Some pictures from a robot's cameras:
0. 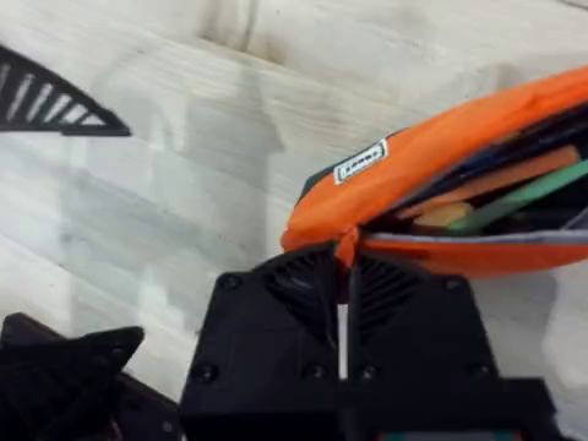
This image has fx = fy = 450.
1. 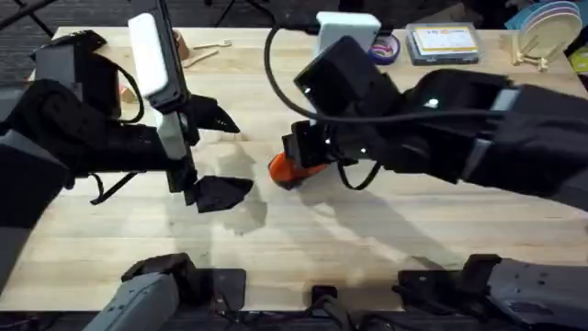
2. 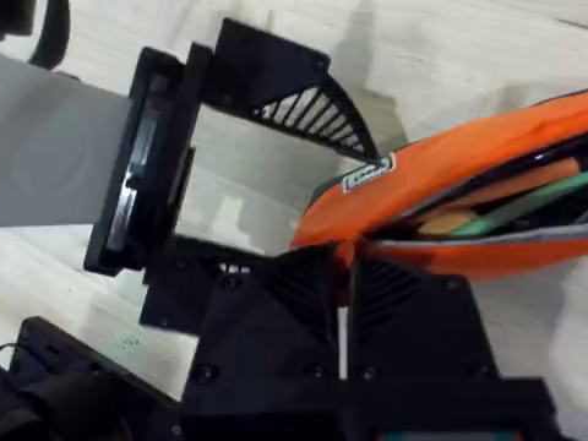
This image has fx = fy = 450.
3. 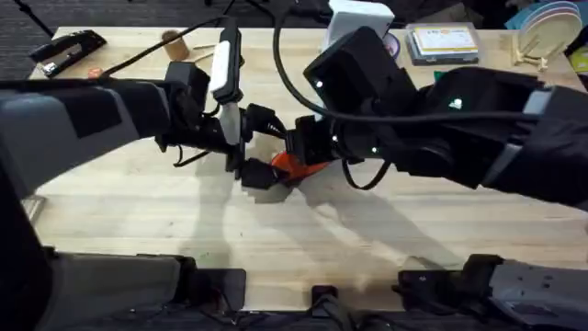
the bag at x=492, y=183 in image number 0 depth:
23.4 cm
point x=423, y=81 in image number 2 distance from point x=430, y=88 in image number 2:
0.8 cm
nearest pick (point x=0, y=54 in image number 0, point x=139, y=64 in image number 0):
Point x=0, y=54 in image number 0
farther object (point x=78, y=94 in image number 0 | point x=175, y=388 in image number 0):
Point x=175, y=388 in image number 0
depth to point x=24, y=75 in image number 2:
15.3 cm
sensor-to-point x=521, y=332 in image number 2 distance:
29.0 cm
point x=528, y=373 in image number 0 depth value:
28.4 cm
